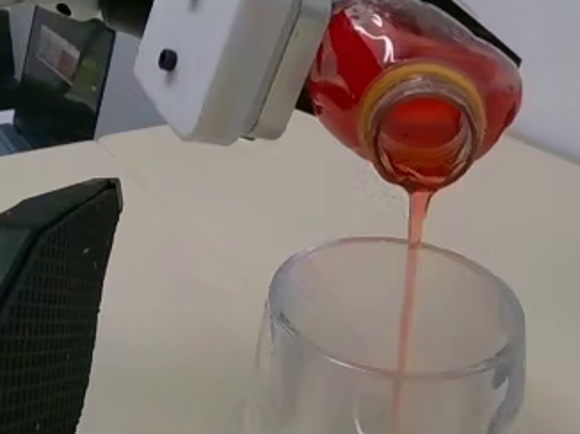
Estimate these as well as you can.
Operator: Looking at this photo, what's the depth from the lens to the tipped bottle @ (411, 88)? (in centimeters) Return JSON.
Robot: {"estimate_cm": 16.8}
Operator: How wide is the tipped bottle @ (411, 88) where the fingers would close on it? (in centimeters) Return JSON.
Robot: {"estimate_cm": 5.1}
